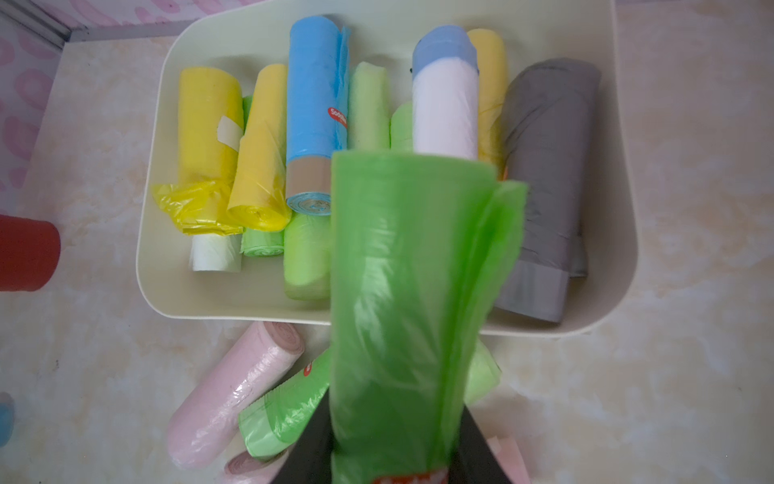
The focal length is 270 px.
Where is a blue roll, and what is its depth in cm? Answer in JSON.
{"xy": [318, 64], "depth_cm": 21.4}
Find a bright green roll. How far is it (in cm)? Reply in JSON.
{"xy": [307, 230], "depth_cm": 22.8}
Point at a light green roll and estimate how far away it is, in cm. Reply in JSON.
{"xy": [262, 244], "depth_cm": 24.2}
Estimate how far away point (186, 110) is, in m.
0.23
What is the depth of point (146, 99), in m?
0.37
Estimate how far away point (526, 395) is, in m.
0.22
